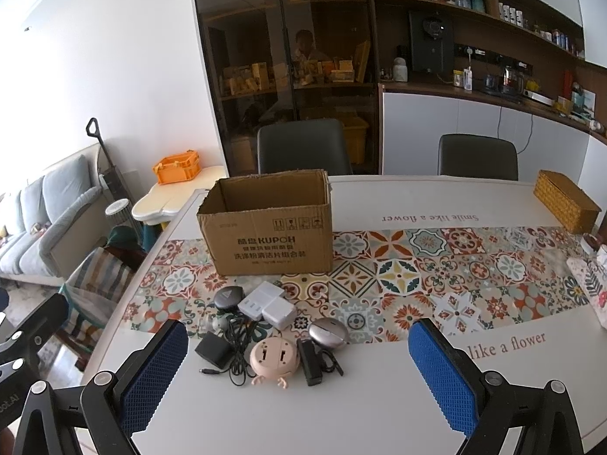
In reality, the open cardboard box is 231 millimeters wide.
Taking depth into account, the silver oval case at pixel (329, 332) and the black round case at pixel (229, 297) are 187 millimeters apart.
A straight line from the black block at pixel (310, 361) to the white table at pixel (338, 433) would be 110 millimeters long.
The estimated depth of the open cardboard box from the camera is 452 millimeters.
